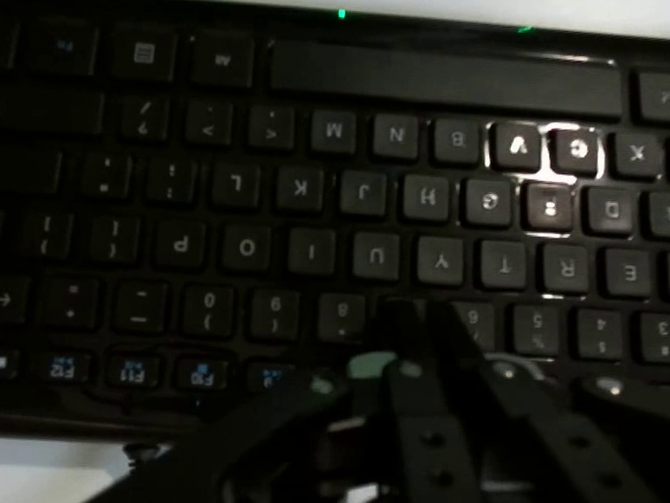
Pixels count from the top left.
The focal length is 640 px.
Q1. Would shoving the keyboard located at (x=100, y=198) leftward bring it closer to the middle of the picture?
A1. no

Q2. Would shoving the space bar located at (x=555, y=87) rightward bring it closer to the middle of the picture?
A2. no

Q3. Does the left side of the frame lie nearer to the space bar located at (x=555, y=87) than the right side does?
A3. no

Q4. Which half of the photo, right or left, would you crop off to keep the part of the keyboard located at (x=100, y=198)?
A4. right

